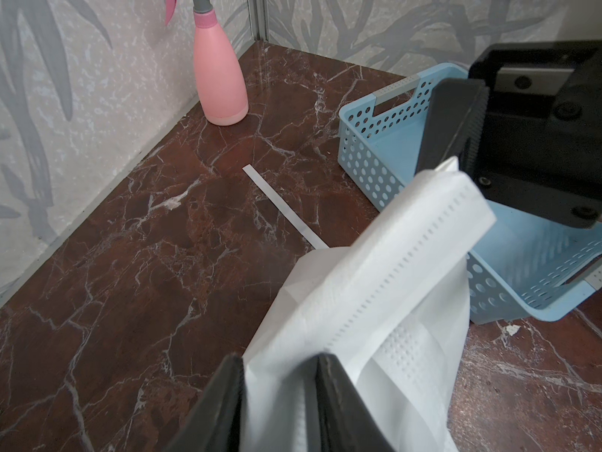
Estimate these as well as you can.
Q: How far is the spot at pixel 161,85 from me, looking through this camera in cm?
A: 43.8
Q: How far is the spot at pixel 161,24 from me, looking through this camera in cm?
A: 40.2
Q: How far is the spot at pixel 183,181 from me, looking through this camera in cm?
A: 38.7
